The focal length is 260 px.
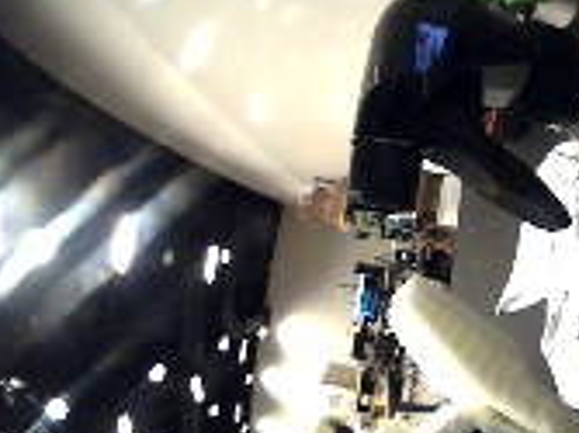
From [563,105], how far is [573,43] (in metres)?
0.02

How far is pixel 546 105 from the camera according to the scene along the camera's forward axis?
44mm

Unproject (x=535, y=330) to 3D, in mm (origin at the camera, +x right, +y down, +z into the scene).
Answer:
(371, 212, 286)

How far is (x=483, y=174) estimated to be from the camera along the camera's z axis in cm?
4.9

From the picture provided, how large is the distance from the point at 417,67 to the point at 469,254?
809mm

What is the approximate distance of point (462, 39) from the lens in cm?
4.5

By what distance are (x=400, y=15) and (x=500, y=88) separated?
36mm

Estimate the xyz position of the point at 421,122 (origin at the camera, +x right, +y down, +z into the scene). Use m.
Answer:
(0.030, -0.021, 0.052)

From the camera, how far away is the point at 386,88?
0.176ft

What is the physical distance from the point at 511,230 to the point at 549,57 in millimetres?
551

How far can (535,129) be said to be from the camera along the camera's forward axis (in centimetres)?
33.1

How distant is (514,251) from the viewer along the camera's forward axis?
39.6cm

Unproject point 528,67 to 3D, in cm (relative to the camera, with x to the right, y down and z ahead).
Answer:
(5.9, -3.8, 4.0)

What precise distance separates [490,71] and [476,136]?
0.02 m

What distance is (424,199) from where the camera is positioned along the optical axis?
1492 mm

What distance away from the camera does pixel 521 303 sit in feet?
1.09

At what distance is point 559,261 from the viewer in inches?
8.49
